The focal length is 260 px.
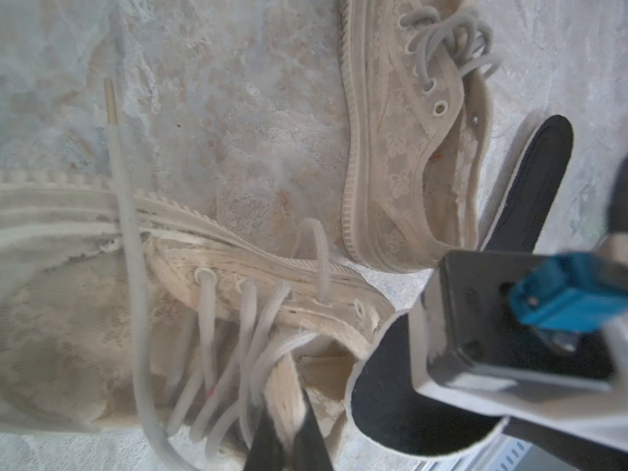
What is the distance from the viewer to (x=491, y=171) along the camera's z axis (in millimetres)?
297

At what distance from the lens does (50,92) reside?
15.3 cm

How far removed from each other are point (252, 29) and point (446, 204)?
0.18m

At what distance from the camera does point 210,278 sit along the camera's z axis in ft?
0.41

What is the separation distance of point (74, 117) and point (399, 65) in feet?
0.69

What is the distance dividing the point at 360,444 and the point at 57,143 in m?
0.36

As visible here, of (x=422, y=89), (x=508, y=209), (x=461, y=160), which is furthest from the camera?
(x=508, y=209)

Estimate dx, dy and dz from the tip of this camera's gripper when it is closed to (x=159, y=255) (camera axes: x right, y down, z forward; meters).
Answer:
(-0.067, -0.045, 0.030)

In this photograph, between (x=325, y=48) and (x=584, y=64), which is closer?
(x=325, y=48)

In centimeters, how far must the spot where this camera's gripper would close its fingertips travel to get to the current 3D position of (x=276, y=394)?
1.4

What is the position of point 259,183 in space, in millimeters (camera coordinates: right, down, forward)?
(-45, -38, 207)

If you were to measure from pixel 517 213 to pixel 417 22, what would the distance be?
0.23m

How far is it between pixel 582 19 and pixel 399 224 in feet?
1.08

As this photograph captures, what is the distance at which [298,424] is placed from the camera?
0.07m

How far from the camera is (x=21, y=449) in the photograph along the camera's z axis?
0.537ft

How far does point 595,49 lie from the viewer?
33.0 centimetres

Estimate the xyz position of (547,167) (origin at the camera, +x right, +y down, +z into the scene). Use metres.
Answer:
(0.249, -0.068, 0.315)

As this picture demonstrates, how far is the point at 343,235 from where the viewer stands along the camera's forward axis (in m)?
0.23

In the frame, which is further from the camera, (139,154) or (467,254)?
(139,154)

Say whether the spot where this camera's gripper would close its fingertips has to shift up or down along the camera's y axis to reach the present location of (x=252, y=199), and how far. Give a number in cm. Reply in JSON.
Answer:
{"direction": "up", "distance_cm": 8.0}

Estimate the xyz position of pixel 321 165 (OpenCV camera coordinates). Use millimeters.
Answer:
(5, -54, 224)

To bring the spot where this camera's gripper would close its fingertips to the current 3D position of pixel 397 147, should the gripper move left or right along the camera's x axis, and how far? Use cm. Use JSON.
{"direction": "right", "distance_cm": 6.2}

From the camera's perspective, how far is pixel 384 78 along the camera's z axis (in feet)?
0.59

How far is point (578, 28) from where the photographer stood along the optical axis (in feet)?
1.04

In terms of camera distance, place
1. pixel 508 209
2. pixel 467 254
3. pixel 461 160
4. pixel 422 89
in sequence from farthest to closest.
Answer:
pixel 508 209
pixel 461 160
pixel 422 89
pixel 467 254

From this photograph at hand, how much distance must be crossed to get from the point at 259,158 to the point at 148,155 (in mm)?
79

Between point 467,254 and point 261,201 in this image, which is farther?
point 261,201
